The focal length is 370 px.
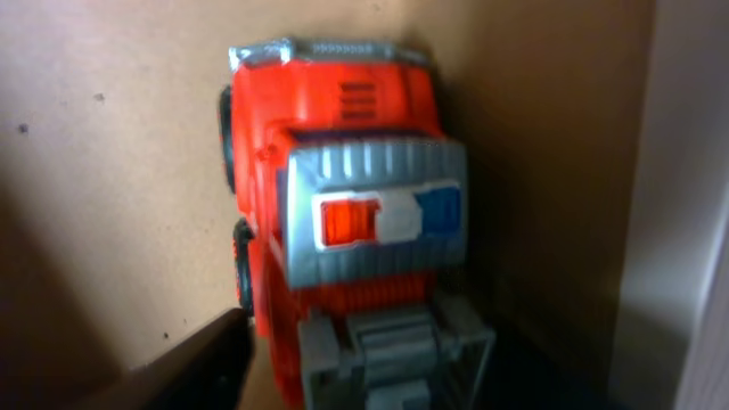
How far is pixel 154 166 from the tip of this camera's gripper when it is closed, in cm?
8.6

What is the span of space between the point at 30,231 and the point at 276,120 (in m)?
0.095

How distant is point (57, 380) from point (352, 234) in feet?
0.447

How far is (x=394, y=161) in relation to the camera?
7.2 cm

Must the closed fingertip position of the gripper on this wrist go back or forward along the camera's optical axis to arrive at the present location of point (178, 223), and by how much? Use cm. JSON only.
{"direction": "forward", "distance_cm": 3.4}

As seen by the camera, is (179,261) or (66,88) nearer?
(66,88)

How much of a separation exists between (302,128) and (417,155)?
25 mm

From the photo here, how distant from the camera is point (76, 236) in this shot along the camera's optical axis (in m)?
0.119

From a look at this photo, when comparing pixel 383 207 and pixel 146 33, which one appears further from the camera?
pixel 146 33

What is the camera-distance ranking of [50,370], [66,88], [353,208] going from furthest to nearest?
[50,370] > [66,88] > [353,208]

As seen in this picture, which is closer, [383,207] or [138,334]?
[383,207]

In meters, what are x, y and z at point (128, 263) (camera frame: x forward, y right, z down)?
(0.127, -0.081, 0.021)

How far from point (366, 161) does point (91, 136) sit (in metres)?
0.093

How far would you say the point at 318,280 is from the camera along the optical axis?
71 mm

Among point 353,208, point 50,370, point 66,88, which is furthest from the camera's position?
point 50,370

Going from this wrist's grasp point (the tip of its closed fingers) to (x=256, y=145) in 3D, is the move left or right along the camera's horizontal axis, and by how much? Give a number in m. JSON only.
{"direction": "left", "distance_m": 0.023}

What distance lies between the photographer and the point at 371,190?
71 millimetres

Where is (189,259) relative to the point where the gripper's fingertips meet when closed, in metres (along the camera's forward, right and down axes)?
(0.039, -0.062, -0.015)

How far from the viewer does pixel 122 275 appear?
0.419ft

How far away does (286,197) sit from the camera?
6.9cm

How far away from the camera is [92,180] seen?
0.378 feet

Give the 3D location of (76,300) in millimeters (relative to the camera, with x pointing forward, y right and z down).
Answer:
(125, -97, 33)

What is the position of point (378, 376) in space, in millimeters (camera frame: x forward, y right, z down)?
(73, 3, 34)

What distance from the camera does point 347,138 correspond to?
0.076m

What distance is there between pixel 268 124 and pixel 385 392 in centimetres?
6.2

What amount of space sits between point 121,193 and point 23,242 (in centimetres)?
3.2

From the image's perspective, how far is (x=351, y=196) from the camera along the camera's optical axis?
7.0 centimetres
